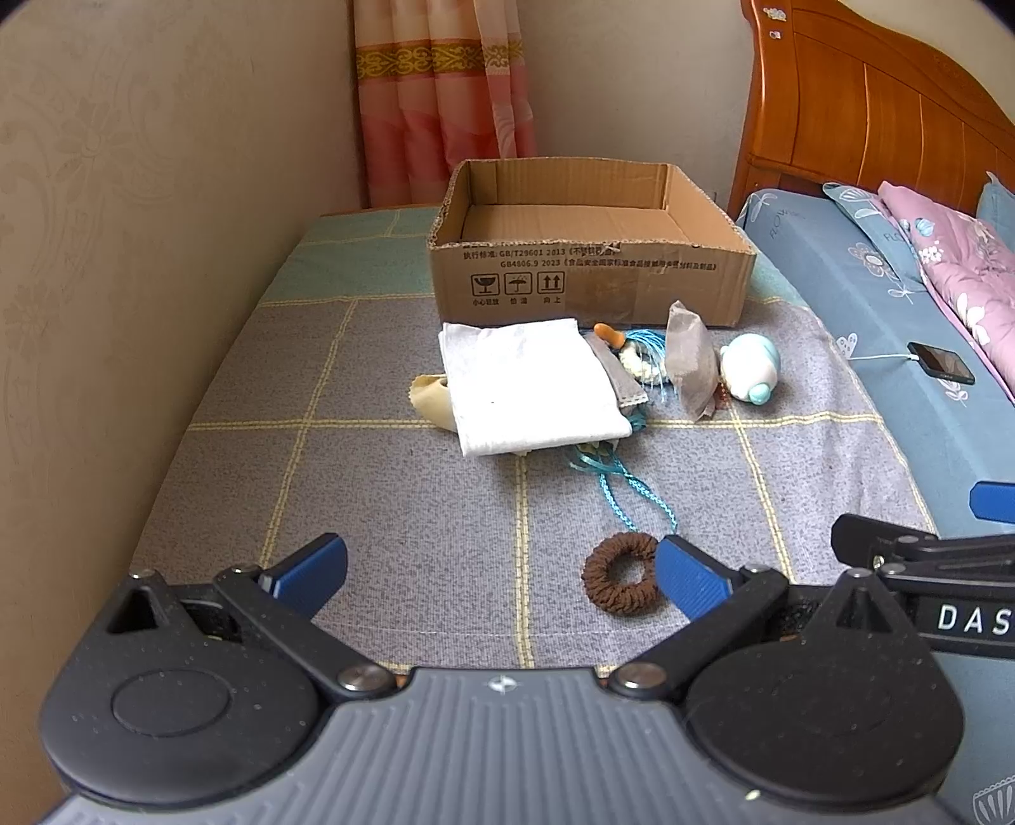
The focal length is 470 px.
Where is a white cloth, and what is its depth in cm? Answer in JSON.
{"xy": [526, 388], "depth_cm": 28.1}
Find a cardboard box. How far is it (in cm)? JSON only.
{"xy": [498, 262], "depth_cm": 32.4}
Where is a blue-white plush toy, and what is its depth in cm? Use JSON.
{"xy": [748, 362], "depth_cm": 29.4}
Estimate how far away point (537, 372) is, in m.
0.292
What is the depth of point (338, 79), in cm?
59.5
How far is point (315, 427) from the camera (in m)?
0.309
